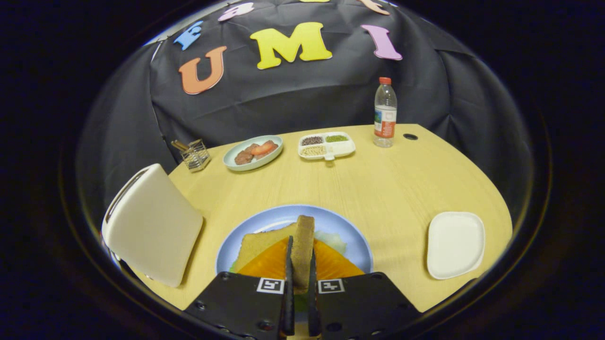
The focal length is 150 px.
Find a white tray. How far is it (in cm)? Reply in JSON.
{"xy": [339, 149], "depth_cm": 39.8}
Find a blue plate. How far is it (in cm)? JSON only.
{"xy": [278, 216], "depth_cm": 22.5}
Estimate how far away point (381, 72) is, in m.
0.510
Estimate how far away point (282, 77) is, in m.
0.552
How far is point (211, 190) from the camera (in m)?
0.345
